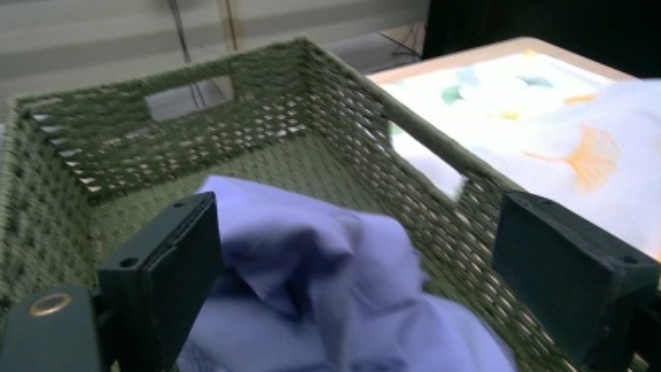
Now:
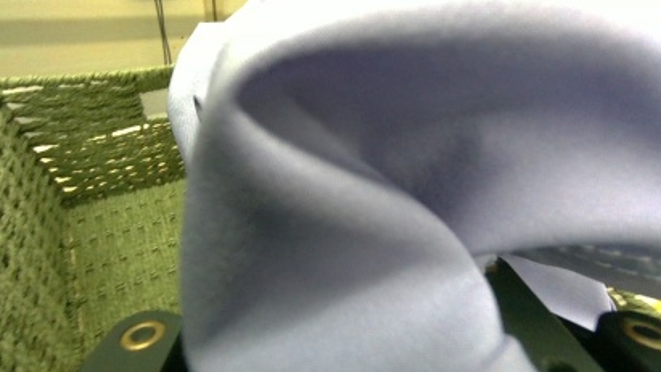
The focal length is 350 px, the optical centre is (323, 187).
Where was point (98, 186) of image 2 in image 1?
[120, 184]
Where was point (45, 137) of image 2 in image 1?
[70, 143]
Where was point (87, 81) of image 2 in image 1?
[99, 90]
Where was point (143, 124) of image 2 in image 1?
[152, 126]
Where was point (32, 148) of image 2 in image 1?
[59, 154]
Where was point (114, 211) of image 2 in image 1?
[134, 206]
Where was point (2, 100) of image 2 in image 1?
[29, 113]
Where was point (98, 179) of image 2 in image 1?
[119, 178]
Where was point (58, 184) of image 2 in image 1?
[84, 184]
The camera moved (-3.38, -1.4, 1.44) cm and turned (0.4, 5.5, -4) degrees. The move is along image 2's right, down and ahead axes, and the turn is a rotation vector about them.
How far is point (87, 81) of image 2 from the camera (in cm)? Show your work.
Match in image 1: (99, 90)
Lens distortion: small
Without the rotation = (99, 90) rotated by (-0.4, -5.5, 4) degrees = (57, 68)
Parallax in x = 57 - 87 = -30 px
Pixels from centre = 57 - 323 = -266 px
Depth = (focal length * move right - pixels from centre * move ahead) / parallax = (350 * (-3.38) - (-266) * 1.44) / (-30) = (-1183 - (-383.04)) / (-30) = -799.96 / (-30) = 26.7 cm
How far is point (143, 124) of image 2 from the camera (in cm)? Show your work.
Match in image 1: (152, 126)
Lens distortion: small
Without the rotation = (152, 126) rotated by (-0.4, -5.5, 4) degrees = (113, 112)
Parallax in x = 113 - 143 = -30 px
Pixels from centre = 113 - 323 = -210 px
Depth = (focal length * move right - pixels from centre * move ahead) / parallax = (350 * (-3.38) - (-210) * 1.44) / (-30) = (-1183 - (-302.4)) / (-30) = -880.6 / (-30) = 29.4 cm
